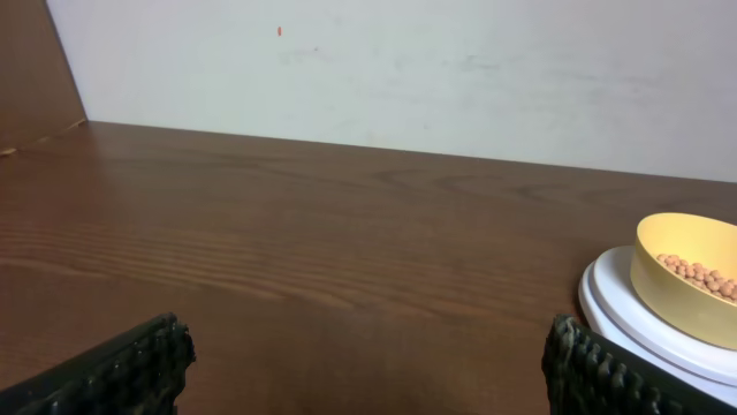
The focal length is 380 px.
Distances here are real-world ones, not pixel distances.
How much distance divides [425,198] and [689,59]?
421mm

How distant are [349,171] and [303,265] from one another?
20.9 cm

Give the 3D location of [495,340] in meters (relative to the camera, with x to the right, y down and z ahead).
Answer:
(0.100, 0.107, 0.300)

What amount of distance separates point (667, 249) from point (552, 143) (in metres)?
0.30

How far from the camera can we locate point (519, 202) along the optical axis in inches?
19.23

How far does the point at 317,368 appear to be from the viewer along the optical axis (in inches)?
10.59

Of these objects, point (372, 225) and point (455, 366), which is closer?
point (455, 366)

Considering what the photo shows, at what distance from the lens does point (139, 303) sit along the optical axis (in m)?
0.31

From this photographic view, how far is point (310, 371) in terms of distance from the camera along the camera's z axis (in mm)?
266

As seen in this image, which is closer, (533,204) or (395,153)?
(533,204)

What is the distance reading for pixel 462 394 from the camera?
0.850 feet

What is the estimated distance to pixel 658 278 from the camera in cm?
27.0

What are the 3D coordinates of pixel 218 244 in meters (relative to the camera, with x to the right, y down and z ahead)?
(-0.156, 0.038, 0.379)

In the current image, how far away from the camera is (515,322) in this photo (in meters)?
0.32

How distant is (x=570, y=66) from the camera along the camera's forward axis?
53.0 cm

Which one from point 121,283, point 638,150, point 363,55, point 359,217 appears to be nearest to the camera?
point 121,283

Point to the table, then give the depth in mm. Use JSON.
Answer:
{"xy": [104, 190], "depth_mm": 450}

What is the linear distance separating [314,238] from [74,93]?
1.708 ft
